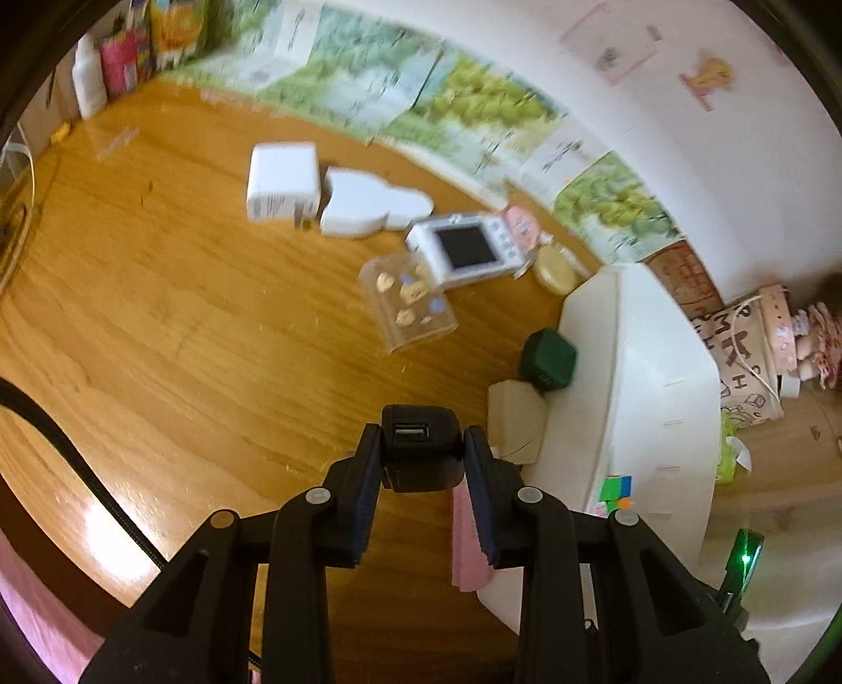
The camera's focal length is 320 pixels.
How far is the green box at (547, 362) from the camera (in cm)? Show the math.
Physical span ≈ 4.6 cm
Edges: (536, 389), (560, 333)
Apparent span = √((560 − 536)² + (389 − 333)²) = 61 px
Depth = focal length × physical span ÷ apparent span = 320 × 4.6 ÷ 61 = 24.1 cm
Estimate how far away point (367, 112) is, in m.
0.278
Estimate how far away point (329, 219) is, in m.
0.210
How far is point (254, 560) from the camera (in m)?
0.061
